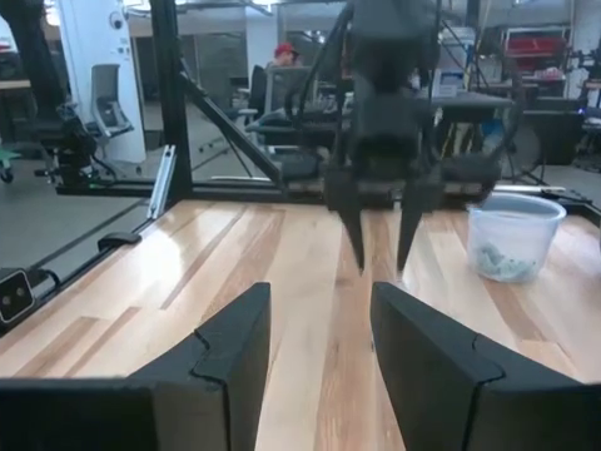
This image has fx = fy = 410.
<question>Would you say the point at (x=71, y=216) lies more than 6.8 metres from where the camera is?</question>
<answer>Nope</answer>
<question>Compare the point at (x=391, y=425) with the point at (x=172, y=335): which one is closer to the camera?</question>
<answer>The point at (x=391, y=425)</answer>
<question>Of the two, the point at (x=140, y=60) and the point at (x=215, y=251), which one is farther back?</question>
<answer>The point at (x=140, y=60)</answer>
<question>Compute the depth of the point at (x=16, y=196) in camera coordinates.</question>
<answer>About 3.60 metres</answer>
